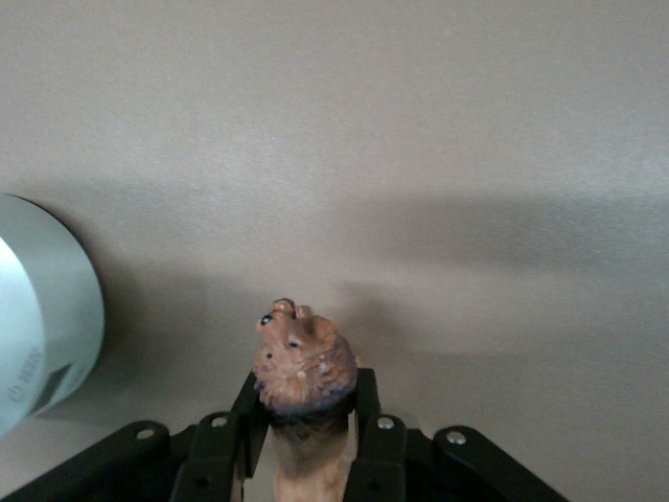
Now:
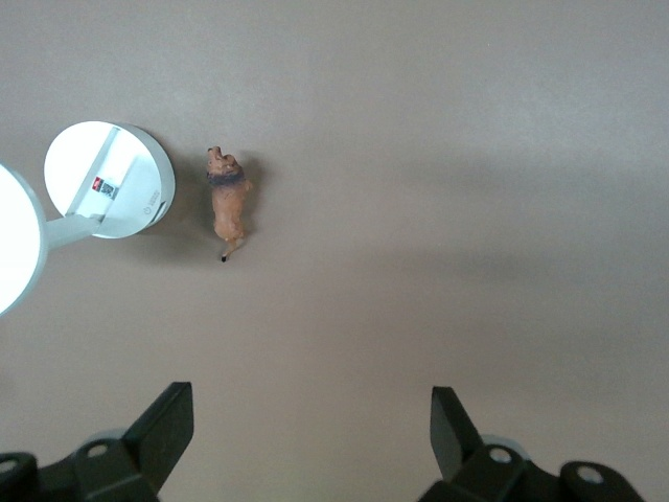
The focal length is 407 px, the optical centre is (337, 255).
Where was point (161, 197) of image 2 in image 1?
[49, 359]
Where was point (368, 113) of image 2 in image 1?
[545, 160]
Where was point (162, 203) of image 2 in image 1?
[61, 369]
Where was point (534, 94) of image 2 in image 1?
out of view
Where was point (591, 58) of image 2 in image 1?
out of view
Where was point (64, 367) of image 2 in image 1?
out of view
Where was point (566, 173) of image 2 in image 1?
out of view
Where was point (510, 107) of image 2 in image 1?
out of view
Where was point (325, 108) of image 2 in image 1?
[438, 151]
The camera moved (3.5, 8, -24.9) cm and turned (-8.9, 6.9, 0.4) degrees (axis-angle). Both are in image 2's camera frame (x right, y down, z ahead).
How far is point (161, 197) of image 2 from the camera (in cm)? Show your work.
Same point in image 1: (49, 359)
Lens distortion: small
Without the rotation = (49, 359) rotated by (8.9, -6.9, -0.4) degrees = (-21, 303)
Parallax in x = -21 - 161 = -182 px
Pixels from centre = -21 - 337 = -358 px
Depth = (focal length * move right - pixels from centre * move ahead) / parallax = (407 * 3.5 - (-358) * (-24.9)) / (-182) = (1424.5 - 8914.2) / (-182) = -7489.7 / (-182) = 41.2 cm
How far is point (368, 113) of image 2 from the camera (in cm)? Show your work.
Same point in image 1: (545, 160)
Lens distortion: small
Without the rotation = (545, 160) rotated by (8.9, -6.9, -0.4) degrees = (494, 96)
Parallax in x = 494 - 368 = 126 px
Pixels from centre = 494 - 337 = 157 px
Depth = (focal length * move right - pixels from centre * move ahead) / parallax = (407 * 3.5 - 157 * (-24.9)) / 126 = (1424.5 - (-3909.3)) / 126 = 5333.8 / 126 = 42.3 cm
